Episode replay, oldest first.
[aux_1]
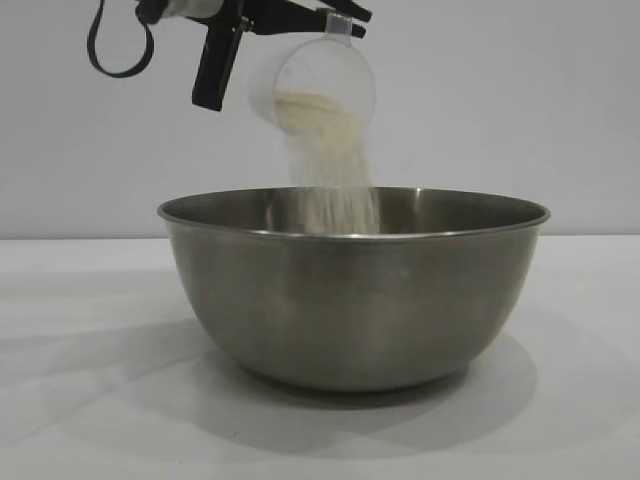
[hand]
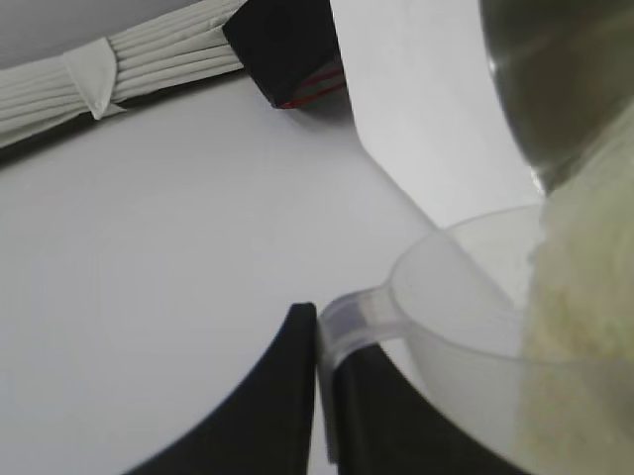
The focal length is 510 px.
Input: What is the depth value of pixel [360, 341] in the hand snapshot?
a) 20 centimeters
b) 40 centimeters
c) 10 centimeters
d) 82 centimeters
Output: c) 10 centimeters
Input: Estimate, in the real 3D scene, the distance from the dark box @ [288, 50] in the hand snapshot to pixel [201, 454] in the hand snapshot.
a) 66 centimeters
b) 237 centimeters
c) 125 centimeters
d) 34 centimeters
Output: a) 66 centimeters
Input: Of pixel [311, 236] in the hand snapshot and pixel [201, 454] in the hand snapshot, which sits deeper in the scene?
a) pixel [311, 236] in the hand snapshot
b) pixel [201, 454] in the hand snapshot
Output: a) pixel [311, 236] in the hand snapshot
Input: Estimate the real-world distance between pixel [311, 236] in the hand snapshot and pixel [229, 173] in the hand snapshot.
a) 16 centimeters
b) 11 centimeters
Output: a) 16 centimeters
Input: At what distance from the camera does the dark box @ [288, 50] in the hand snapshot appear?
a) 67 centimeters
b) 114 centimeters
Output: a) 67 centimeters
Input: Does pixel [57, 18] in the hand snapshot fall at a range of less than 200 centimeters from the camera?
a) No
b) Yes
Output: b) Yes
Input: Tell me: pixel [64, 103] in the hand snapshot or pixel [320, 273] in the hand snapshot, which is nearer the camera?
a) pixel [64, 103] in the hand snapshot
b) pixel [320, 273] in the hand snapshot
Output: b) pixel [320, 273] in the hand snapshot
